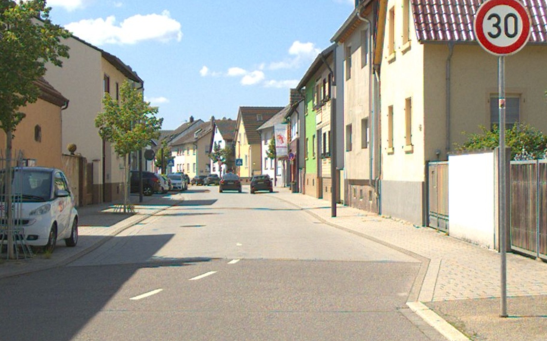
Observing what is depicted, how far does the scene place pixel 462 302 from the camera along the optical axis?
11.0 meters

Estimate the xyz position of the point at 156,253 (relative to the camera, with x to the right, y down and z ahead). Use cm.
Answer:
(-216, 147, 1781)

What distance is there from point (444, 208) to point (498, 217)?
5.84 meters

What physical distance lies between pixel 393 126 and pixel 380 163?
222 centimetres

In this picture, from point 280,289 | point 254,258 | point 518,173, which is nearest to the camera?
point 280,289

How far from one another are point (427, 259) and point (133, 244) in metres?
7.11

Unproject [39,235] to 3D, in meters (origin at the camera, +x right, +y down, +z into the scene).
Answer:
(-4.28, 1.13, 17.72)

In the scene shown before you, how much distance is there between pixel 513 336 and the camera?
8816 mm

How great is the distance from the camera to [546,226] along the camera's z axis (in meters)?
15.4

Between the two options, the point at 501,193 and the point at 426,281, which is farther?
the point at 501,193

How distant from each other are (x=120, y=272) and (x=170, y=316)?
15.3 ft

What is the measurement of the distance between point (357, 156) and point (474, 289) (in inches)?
1026

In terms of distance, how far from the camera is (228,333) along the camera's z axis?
934 centimetres

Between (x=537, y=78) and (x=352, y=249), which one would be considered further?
(x=537, y=78)

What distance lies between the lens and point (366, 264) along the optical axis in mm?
15339

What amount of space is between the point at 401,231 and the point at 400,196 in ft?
19.8

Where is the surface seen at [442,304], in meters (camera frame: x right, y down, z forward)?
(1.95, 1.47, 11.04)

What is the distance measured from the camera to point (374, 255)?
55.6 feet

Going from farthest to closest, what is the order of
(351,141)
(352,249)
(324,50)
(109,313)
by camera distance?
(324,50)
(351,141)
(352,249)
(109,313)

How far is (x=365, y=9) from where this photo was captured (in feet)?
111

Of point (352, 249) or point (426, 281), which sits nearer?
point (426, 281)

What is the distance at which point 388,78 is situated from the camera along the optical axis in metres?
31.8

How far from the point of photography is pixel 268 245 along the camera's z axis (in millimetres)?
18750
